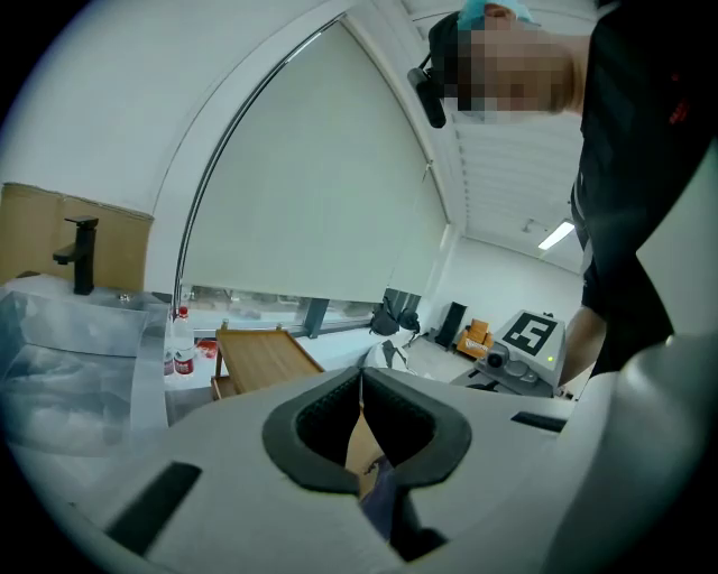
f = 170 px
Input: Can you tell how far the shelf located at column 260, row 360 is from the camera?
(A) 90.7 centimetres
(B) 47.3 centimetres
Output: B
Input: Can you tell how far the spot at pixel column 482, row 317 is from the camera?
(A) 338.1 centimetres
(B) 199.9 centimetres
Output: A
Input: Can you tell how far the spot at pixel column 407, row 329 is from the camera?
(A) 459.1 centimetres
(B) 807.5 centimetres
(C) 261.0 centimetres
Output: C
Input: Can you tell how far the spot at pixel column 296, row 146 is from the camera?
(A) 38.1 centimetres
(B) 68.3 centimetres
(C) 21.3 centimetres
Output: B
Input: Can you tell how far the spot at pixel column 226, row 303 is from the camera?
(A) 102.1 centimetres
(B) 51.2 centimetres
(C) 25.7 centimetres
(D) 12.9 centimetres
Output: A
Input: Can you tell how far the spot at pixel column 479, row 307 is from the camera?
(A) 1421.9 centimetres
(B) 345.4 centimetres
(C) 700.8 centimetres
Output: B
